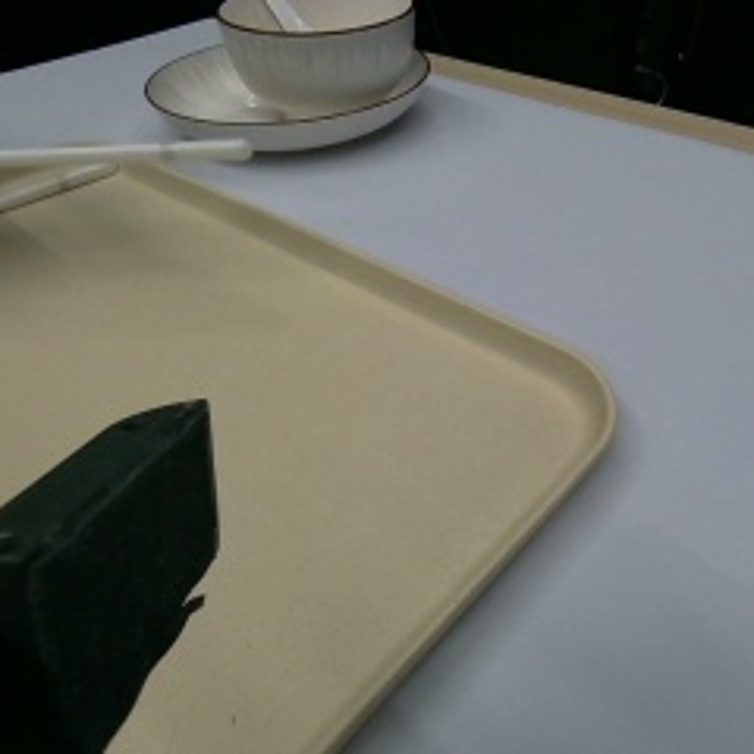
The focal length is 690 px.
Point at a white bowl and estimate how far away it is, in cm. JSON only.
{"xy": [334, 64], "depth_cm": 37.7}
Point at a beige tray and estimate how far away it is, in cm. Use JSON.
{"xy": [117, 300], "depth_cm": 29.6}
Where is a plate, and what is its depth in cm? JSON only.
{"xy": [196, 89], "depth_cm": 44.7}
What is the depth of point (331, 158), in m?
0.40
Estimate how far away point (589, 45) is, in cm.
150.6
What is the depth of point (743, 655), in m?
0.18
